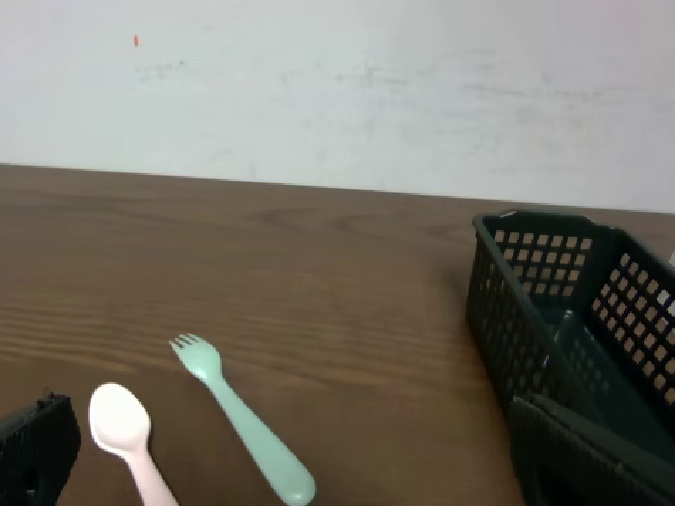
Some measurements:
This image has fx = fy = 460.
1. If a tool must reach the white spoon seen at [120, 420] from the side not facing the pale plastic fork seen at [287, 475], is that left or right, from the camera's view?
Left.
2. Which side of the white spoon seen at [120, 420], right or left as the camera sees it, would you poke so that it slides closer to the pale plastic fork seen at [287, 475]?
Left.
